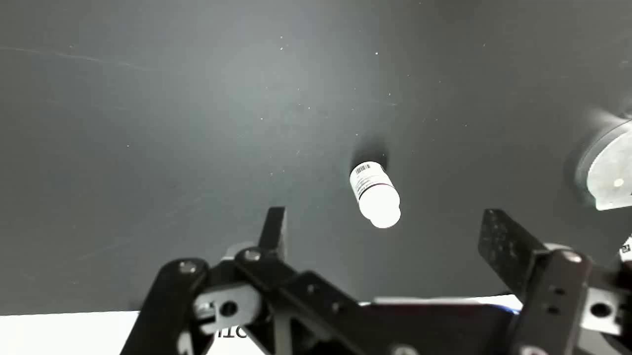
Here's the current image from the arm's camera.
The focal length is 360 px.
What distance is the surface at 613,331 from the camera at? (Unit: millimeters) Answer in a sentence. Answer: The distance from the camera to the surface at 613,331 is 114 millimetres.
Looking at this photo, would you say the surface at 80,49 is nearer to the camera than the surface at 164,278? Reply YES or NO. Answer: NO
For this image, is the camera closer to the surface at 478,193 or not, when compared with the surface at 283,266? Reply YES or NO. Answer: NO
How much extra depth does the surface at 149,229 have over the surface at 316,91? (Unit: millimeters) Answer in a sentence. Answer: Along the optical axis, the surface at 149,229 lies beyond the surface at 316,91 by 83 millimetres.
How far are the surface at 149,229 and the surface at 80,49 from each other? (Unit: millimeters) Answer in a sentence. Answer: The surface at 149,229 and the surface at 80,49 sit about 273 millimetres from each other.
